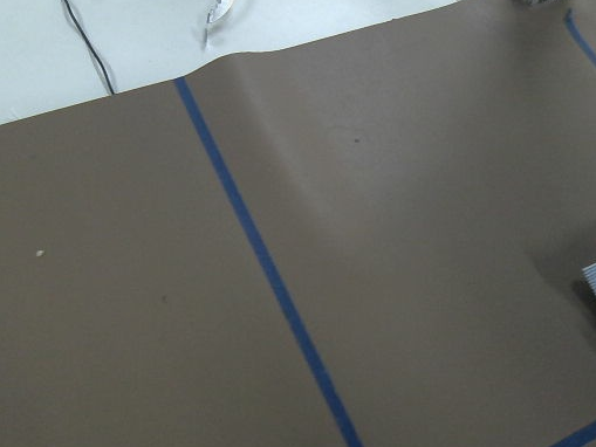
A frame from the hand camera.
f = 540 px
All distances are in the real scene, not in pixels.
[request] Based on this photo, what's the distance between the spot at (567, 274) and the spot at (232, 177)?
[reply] 282 mm
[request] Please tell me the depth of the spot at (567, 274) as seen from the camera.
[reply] 436 mm
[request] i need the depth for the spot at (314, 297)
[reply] 407 mm
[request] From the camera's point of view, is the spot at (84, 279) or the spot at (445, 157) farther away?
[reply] the spot at (445, 157)
